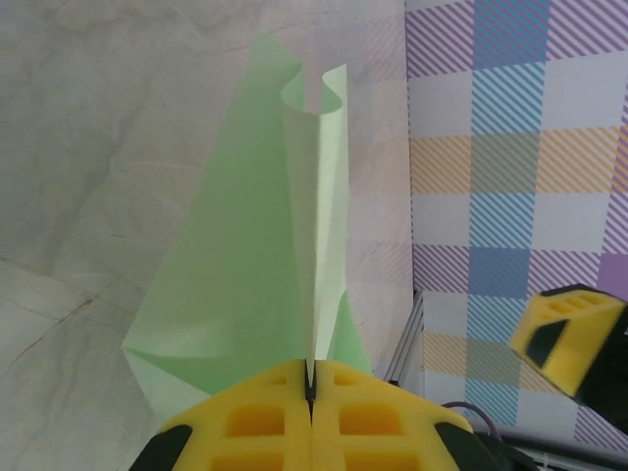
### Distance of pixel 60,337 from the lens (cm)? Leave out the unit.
11.5

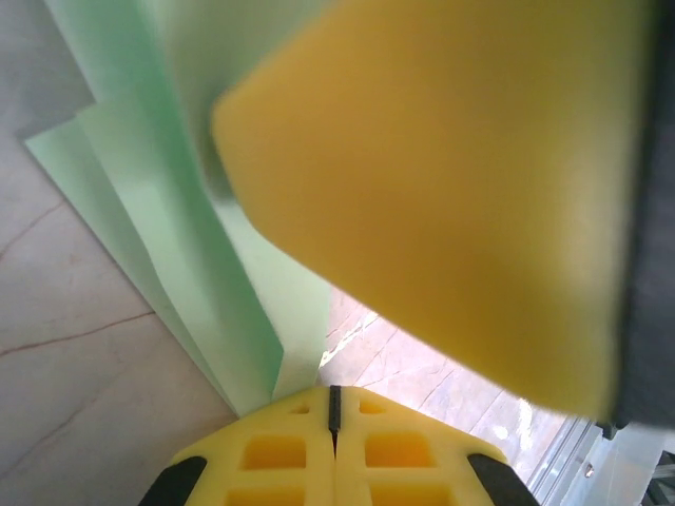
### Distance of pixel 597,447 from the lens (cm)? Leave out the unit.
32.3

